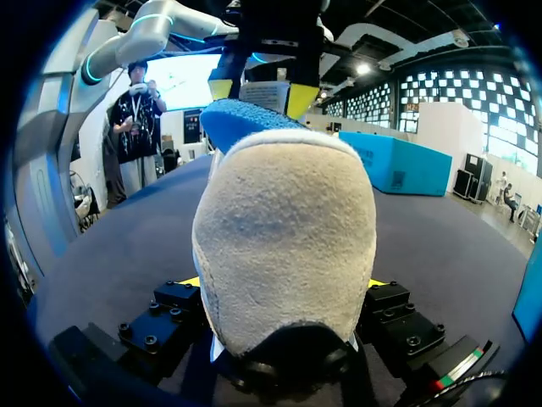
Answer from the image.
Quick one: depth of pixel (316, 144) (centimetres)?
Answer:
5 centimetres
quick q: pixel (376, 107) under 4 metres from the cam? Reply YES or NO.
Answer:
NO
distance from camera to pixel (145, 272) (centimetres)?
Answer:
14 centimetres
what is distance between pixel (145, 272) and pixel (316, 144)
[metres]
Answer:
0.20 metres
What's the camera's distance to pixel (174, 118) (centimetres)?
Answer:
338 centimetres
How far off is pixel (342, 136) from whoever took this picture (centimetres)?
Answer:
62 centimetres
